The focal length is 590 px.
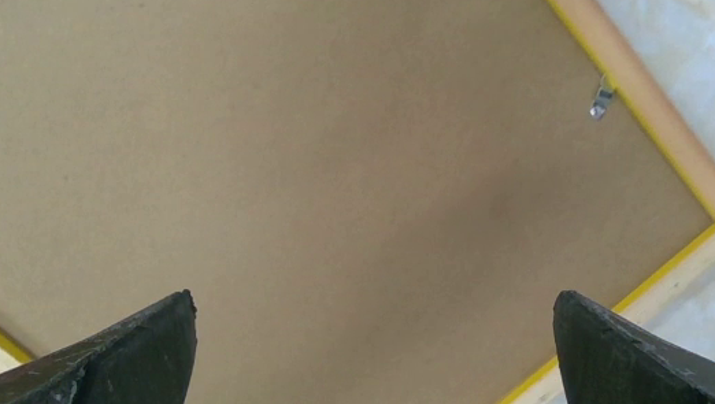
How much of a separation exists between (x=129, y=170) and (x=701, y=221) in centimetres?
30.4

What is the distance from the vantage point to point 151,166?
294 millimetres

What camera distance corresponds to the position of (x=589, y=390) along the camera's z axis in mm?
120

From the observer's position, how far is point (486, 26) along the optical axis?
0.295 m

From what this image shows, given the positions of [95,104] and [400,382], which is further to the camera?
[400,382]

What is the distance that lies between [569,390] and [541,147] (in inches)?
7.68

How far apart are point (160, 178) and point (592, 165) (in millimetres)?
222

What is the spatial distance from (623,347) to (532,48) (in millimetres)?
226

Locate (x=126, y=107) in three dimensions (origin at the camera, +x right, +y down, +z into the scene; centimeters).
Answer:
(-10.8, -4.4, 28.7)

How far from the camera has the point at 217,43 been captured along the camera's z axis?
0.286 meters

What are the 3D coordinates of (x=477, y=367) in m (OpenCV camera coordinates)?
(0.065, 0.090, 0.315)

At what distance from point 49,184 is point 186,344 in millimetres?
187

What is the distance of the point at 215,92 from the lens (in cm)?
29.1

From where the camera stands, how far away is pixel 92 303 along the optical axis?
303 millimetres

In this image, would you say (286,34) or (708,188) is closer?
(286,34)

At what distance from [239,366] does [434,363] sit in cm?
10.4

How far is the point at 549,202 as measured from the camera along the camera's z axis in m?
0.307

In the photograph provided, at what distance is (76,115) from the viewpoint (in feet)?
0.937

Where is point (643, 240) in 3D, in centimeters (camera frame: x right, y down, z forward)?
(15.8, 2.1, 31.8)

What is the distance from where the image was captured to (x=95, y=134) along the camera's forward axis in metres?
0.288

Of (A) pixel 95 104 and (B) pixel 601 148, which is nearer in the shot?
(A) pixel 95 104
